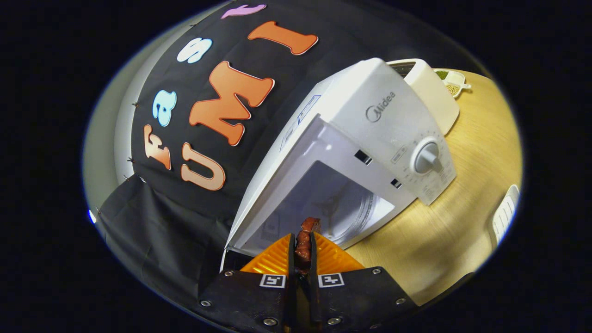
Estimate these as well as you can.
The surface at 279,124 is at a depth of 56 centimetres.
The surface at 279,124 and the surface at 238,107 are 18 centimetres apart.
The distance between the lens and the surface at 300,71 is 43 centimetres.
The scene depth at the surface at 215,93 is 46 centimetres.
